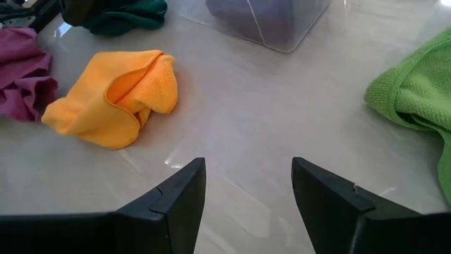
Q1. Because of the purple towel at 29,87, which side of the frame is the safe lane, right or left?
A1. right

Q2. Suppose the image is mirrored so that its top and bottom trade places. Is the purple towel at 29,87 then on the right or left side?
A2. left

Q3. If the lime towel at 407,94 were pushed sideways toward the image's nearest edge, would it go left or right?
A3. right

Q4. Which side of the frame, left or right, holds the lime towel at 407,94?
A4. right

